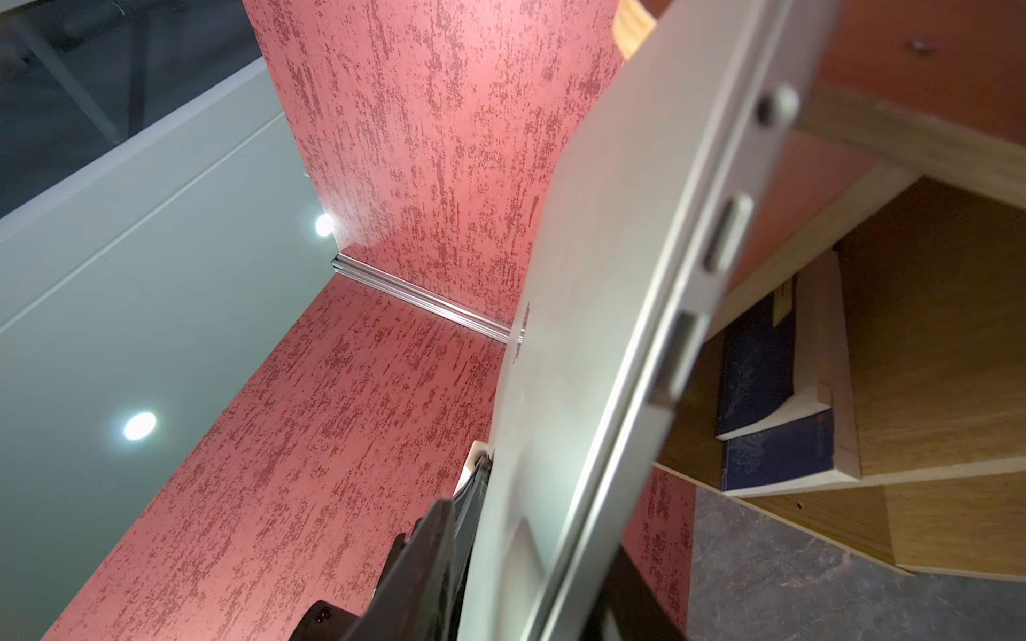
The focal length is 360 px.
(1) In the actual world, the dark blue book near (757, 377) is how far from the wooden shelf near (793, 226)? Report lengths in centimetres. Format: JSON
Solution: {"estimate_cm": 25.2}
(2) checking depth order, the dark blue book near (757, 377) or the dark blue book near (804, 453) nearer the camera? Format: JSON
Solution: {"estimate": "dark blue book near (804, 453)"}
